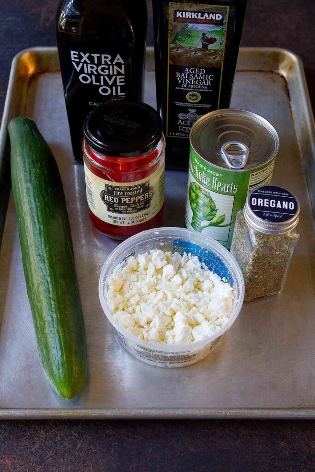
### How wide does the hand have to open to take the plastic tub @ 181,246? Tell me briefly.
Width-wise, the plastic tub @ 181,246 comes in at 12.0 cm.

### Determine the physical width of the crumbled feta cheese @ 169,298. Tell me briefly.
The real-world width of the crumbled feta cheese @ 169,298 is close to 10.4 cm.

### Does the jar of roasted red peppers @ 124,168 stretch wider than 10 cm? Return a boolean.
false

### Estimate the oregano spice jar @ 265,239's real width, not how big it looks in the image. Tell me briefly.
The estimated width of the oregano spice jar @ 265,239 is 5.3 cm.

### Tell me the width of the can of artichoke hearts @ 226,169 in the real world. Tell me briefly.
The true width of the can of artichoke hearts @ 226,169 is 7.2 cm.

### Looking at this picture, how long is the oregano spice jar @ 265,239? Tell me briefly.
The real-world length of the oregano spice jar @ 265,239 comes to approximately 9.2 cm.

